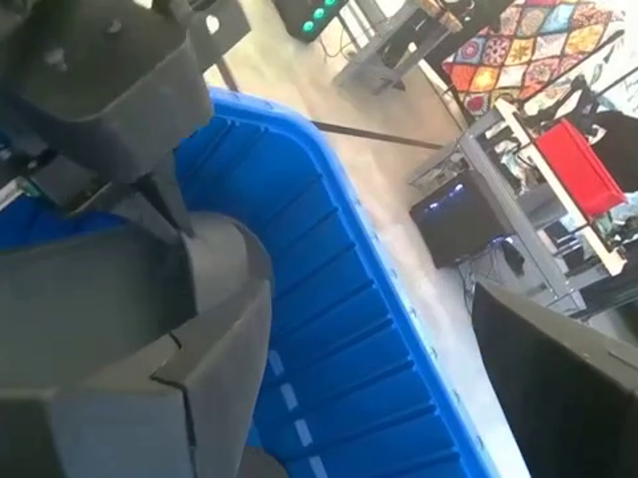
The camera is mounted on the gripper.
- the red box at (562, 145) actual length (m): 0.581
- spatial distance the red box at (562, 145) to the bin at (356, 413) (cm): 266.2
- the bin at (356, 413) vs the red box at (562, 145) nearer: bin
